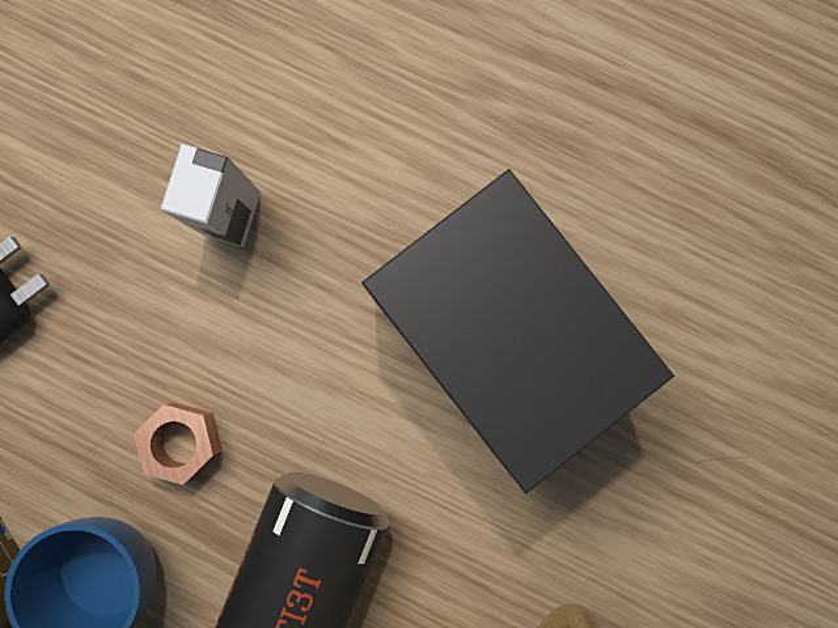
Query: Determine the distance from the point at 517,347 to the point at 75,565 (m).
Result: 0.230
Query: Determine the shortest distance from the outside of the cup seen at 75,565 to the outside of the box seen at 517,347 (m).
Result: 0.144
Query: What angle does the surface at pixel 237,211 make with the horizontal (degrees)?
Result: 90
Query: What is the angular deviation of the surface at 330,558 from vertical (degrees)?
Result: 71
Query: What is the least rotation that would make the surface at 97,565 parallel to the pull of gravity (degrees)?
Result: 90
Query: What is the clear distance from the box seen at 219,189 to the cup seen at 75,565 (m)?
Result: 0.132
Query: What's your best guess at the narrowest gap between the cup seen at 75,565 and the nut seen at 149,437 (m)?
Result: 0.023
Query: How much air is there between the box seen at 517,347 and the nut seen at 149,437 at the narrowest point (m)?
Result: 0.093
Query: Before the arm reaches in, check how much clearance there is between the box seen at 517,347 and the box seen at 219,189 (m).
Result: 0.068
